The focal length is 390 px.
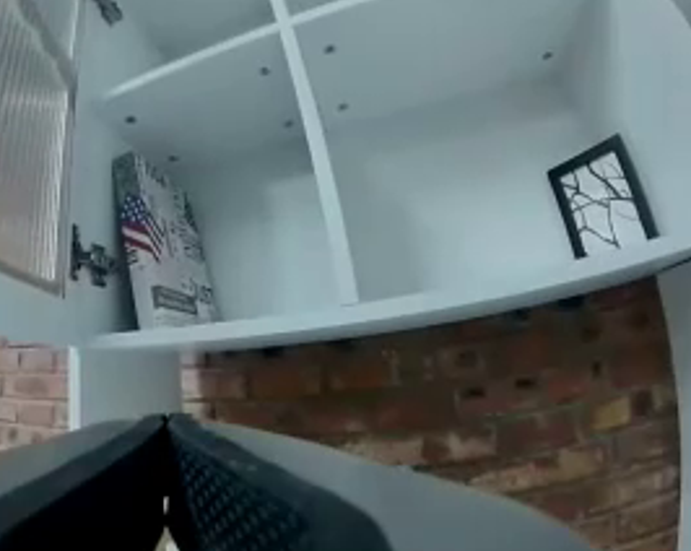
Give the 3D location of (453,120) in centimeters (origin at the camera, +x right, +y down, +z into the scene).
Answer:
(17.2, -22.4, 59.8)

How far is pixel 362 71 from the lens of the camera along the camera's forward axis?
0.488 m

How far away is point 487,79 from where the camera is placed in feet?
1.866

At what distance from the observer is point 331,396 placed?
1.984 ft

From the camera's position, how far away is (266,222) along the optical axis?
23.26 inches

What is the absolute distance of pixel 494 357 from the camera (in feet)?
1.961

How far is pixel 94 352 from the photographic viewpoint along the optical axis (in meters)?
0.363

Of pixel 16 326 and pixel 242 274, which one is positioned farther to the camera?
pixel 242 274

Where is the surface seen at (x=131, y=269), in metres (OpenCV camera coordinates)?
(-0.244, -0.003, 0.410)

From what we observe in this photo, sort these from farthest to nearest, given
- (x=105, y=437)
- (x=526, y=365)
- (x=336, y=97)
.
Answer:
(x=526, y=365), (x=336, y=97), (x=105, y=437)

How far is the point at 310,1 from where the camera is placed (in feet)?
2.156

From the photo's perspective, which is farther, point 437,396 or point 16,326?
point 437,396

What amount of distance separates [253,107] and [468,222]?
33.5 cm

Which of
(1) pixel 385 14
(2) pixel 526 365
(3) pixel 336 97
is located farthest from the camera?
(2) pixel 526 365

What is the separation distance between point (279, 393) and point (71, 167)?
0.448 meters

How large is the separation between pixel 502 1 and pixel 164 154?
1.674 ft

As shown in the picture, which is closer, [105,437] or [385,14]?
[105,437]

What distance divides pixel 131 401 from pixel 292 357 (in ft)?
0.863

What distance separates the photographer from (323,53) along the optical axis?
43.5cm

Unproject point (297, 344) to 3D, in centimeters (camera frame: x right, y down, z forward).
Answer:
(-7.1, 10.7, 62.2)

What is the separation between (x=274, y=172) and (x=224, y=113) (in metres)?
0.136

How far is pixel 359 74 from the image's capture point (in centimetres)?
49.2

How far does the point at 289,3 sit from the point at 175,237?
511 mm
